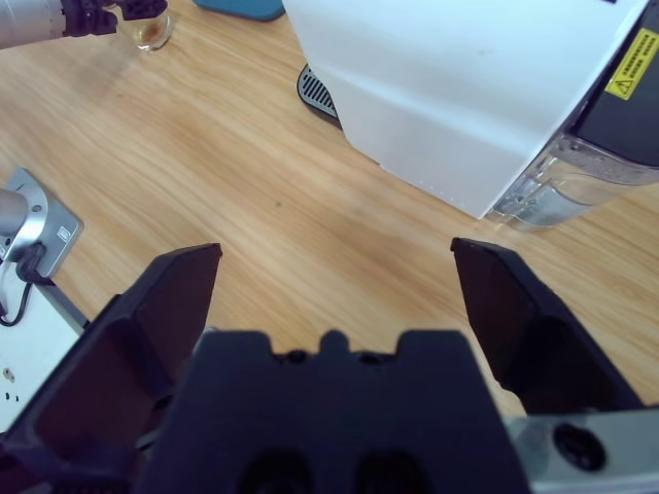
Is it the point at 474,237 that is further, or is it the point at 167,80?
the point at 167,80

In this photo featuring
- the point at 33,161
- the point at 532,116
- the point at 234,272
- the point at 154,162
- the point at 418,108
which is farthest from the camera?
the point at 33,161

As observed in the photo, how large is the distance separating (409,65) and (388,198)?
170 millimetres

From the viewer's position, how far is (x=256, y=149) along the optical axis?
0.392m

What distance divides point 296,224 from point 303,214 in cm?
1.5

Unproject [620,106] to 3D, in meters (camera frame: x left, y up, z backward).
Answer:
(-0.147, 0.080, -0.154)

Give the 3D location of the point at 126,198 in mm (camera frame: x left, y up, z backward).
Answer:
(297, 88, -428)

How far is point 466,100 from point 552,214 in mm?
135

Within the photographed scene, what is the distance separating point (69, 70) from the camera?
0.492m

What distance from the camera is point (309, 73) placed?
36.1 cm

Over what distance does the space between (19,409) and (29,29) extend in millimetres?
501

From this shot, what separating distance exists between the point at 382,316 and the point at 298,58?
1.134 feet

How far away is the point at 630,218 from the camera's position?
0.290 meters

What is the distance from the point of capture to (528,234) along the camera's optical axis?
30.9 centimetres

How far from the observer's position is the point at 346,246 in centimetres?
34.9

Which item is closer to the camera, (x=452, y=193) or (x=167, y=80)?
(x=452, y=193)

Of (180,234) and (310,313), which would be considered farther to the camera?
(180,234)

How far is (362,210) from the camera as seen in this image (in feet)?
1.150

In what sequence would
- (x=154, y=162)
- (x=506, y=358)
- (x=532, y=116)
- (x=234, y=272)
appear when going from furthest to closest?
(x=154, y=162), (x=234, y=272), (x=532, y=116), (x=506, y=358)

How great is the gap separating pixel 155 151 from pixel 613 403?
514 millimetres

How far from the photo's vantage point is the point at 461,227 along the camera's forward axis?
1.062 feet

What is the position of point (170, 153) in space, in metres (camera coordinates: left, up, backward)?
(0.230, 0.148, -0.421)

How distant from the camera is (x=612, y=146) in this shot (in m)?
0.153
